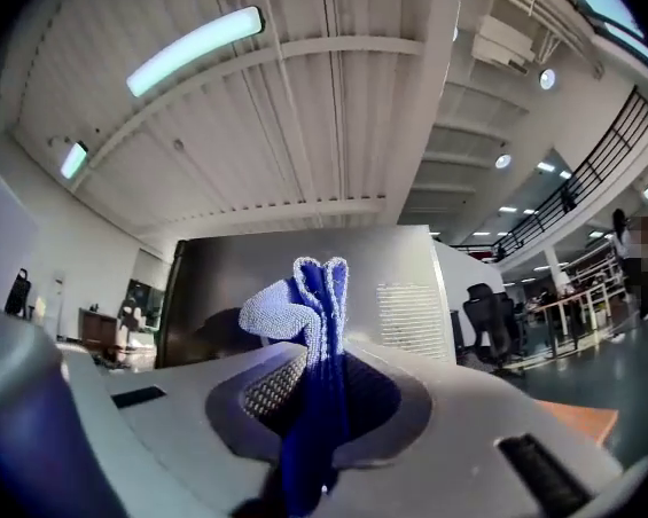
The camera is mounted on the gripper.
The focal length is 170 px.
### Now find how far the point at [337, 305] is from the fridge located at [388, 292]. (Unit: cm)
9.4

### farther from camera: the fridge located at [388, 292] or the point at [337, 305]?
fridge located at [388, 292]

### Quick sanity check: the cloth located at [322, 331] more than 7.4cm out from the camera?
yes

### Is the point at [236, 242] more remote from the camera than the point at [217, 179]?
no

